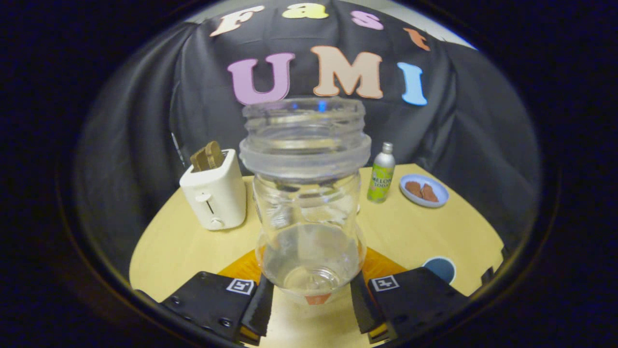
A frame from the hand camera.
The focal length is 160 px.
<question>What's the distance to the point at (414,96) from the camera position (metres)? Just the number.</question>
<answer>0.601</answer>
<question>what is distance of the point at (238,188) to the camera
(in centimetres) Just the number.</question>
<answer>38.1</answer>
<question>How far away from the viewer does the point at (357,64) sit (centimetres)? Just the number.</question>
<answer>51.8</answer>
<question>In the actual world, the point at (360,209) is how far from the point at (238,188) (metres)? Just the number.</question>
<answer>0.338</answer>
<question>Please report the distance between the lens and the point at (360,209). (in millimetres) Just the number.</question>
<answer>425</answer>
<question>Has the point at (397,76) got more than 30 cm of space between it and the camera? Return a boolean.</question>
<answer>True</answer>
